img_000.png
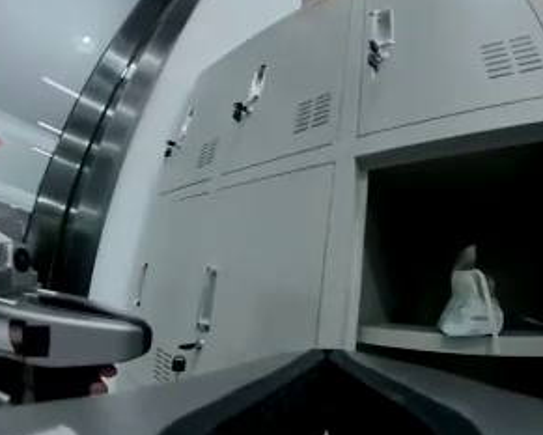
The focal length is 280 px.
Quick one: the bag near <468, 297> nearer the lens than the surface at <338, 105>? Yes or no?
yes

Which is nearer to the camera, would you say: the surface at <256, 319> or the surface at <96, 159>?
the surface at <256, 319>

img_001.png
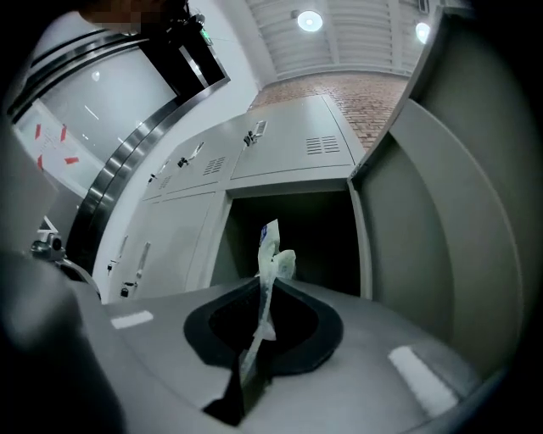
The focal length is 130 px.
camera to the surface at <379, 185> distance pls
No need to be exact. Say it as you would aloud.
thirteen centimetres

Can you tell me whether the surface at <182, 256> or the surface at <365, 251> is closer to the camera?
the surface at <365, 251>

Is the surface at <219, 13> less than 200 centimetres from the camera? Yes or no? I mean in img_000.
yes

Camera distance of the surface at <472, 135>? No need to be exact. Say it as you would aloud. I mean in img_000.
twenty-five centimetres

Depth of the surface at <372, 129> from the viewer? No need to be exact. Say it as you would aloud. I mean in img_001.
seventy-seven centimetres

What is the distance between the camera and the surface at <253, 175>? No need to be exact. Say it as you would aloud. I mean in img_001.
twenty-seven centimetres

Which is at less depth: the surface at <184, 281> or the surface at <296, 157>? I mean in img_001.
the surface at <184, 281>

